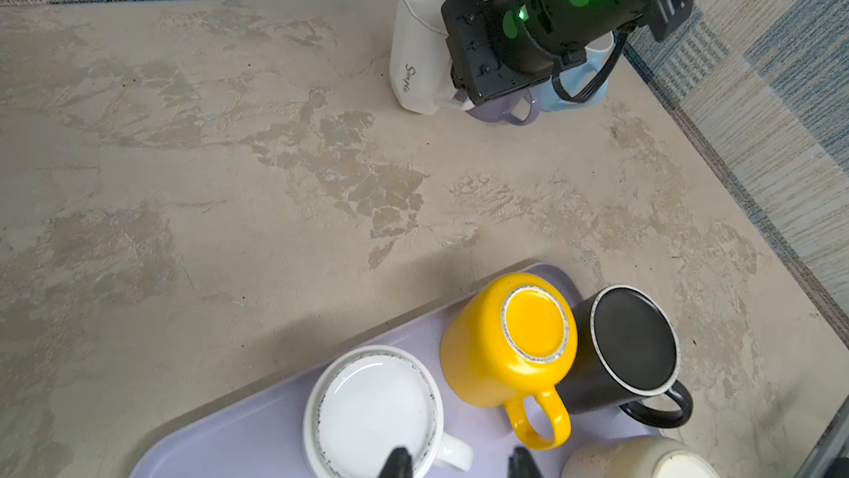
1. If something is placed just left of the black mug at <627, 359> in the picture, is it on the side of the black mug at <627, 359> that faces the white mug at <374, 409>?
yes
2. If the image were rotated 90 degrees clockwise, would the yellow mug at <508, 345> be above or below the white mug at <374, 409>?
below
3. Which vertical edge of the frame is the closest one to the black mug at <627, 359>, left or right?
right
